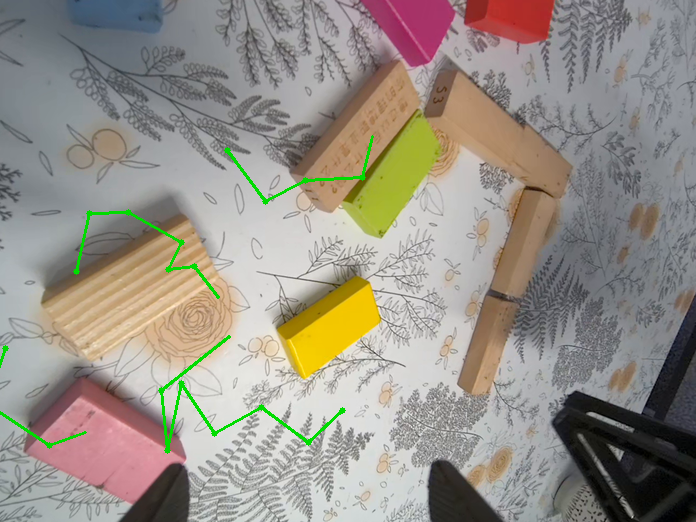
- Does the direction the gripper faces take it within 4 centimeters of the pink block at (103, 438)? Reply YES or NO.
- NO.
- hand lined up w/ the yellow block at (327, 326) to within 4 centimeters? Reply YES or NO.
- YES.
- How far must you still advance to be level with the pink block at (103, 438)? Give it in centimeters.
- 4.4 centimeters.
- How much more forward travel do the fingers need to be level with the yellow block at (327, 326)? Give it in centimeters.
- 10.2 centimeters.
